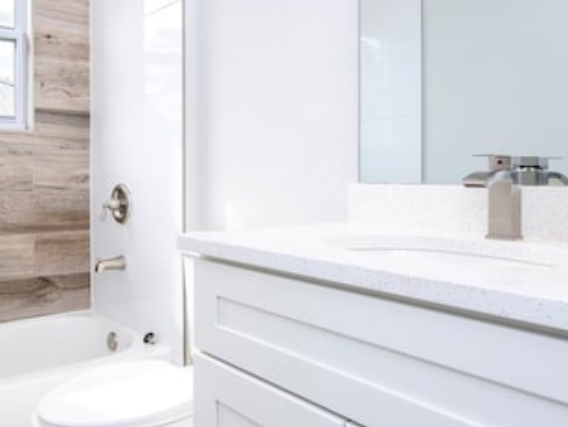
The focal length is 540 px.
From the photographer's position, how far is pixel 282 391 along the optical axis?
3.01ft

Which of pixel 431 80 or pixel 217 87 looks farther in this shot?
pixel 217 87

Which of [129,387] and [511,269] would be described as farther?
[129,387]

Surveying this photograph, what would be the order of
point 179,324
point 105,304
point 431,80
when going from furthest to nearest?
1. point 105,304
2. point 179,324
3. point 431,80

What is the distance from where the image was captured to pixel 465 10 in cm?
127

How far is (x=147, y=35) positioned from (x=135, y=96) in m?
0.26

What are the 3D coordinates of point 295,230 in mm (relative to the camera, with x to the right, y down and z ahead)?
(14, 36, 1219)

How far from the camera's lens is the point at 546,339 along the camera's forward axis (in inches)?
25.3

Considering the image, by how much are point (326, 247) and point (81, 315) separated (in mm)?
1827

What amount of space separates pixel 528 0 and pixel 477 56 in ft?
0.45

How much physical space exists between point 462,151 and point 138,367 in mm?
1100

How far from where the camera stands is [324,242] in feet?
3.57

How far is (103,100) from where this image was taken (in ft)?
7.74

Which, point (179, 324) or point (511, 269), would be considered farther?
point (179, 324)

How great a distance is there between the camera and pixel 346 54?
1.46m

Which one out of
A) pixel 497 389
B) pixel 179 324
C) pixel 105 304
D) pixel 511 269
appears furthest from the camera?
pixel 105 304

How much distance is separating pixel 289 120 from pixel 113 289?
1.23 meters

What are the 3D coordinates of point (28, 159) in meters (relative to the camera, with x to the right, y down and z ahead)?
(-1.15, -0.24, 2.24)

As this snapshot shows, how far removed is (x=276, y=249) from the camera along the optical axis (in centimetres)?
92

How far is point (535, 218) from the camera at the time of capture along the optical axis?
3.89ft

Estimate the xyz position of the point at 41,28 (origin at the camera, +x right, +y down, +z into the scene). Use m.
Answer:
(-1.10, -0.84, 2.25)

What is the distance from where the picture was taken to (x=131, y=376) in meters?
1.58

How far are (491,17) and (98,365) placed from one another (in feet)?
5.09
